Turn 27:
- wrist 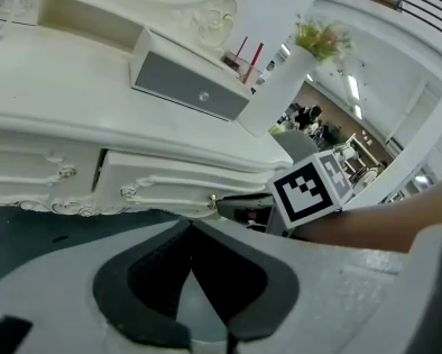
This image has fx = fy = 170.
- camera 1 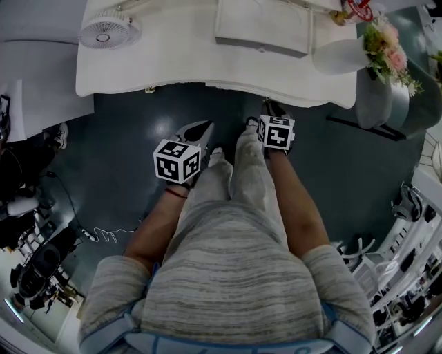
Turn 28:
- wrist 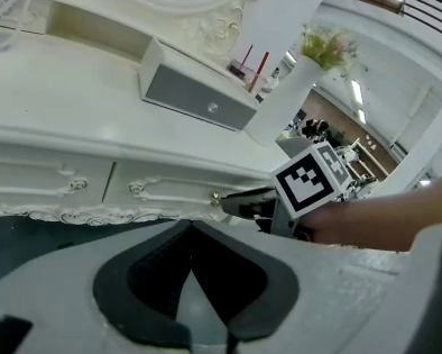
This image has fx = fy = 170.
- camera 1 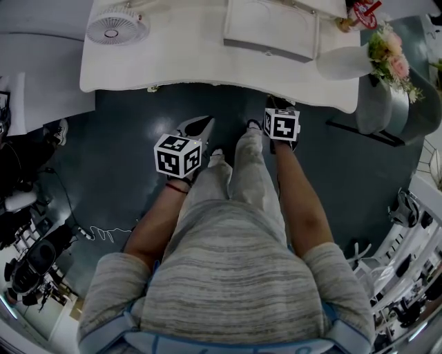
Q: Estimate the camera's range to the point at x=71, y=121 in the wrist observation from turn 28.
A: Approx. 4.9 in
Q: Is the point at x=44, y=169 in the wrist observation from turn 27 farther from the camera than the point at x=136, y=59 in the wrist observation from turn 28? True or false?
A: False
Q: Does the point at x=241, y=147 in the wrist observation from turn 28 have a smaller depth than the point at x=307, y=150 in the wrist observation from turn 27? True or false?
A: True
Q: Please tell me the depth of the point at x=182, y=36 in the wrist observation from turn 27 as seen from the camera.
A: Approx. 15.4 in
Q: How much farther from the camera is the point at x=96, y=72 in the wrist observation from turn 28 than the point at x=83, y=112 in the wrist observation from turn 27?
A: 2.5 in
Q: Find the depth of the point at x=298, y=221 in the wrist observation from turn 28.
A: Approx. 8.9 in
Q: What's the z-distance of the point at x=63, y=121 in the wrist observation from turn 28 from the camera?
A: Approx. 4.7 in
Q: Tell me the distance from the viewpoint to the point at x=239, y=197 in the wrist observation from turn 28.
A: Approx. 11.8 in
